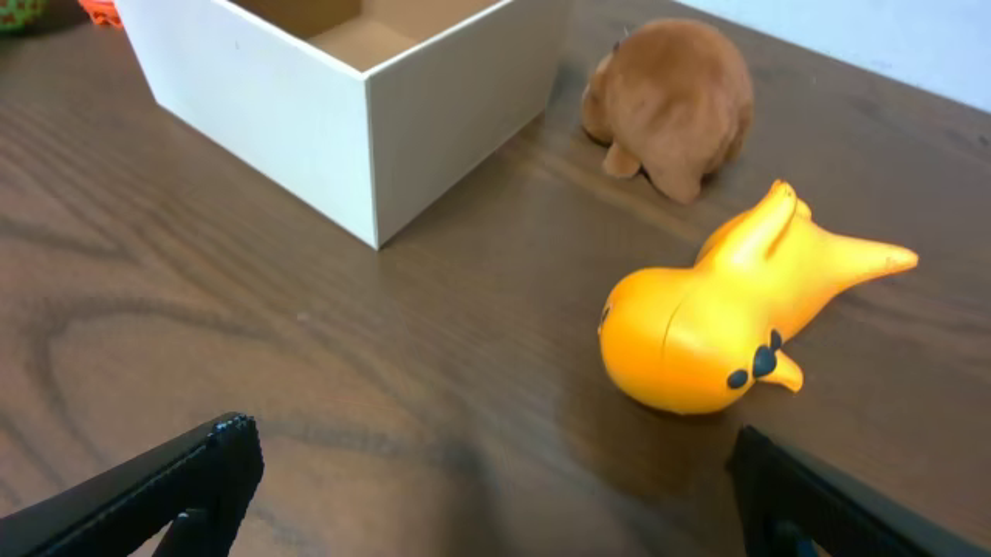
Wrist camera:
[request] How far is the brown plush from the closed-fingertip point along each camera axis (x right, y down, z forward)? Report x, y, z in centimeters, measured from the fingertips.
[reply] (10.2, -13.9, 18.9)
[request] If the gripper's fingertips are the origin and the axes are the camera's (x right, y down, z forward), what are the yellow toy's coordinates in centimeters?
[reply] (8.0, -1.7, 9.5)
